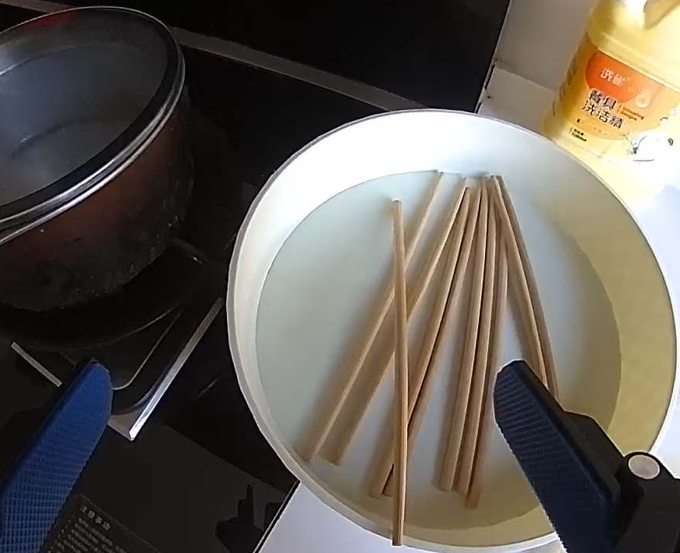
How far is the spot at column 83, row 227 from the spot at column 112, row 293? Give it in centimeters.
7.6 cm
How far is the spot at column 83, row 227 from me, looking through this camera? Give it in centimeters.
20.0 cm
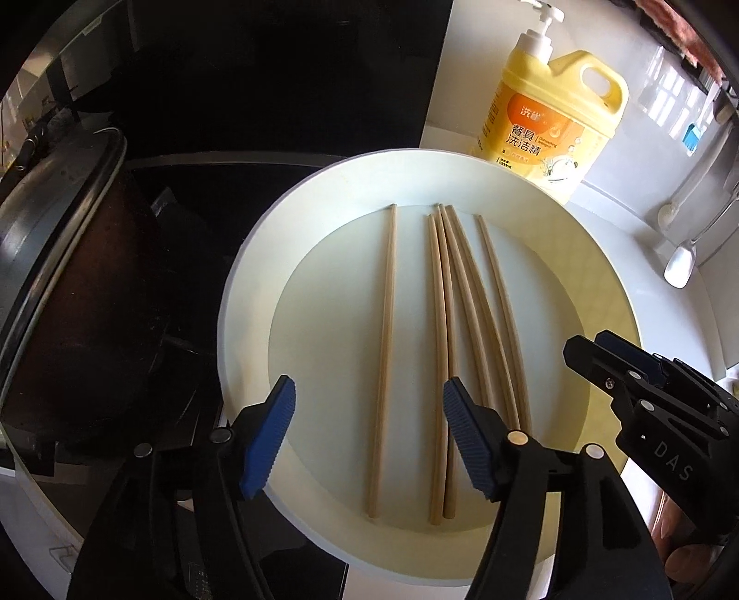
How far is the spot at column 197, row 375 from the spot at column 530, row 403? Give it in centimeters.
22.1 cm
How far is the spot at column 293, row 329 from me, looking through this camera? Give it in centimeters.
18.2 cm
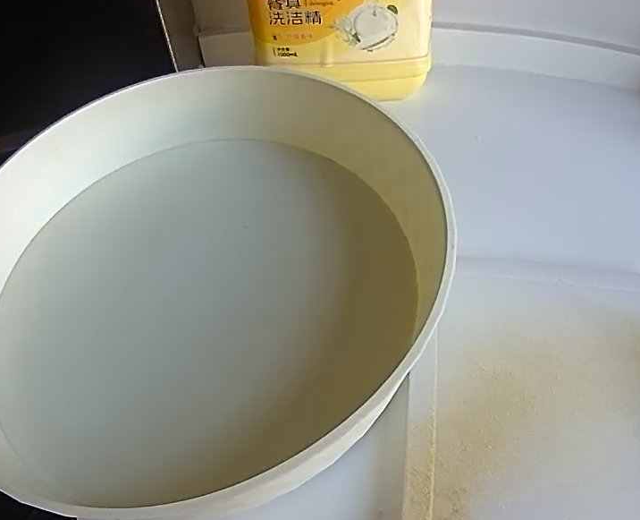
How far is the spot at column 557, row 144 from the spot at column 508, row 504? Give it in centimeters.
28.9 cm
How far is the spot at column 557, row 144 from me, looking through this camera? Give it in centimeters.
40.2 cm
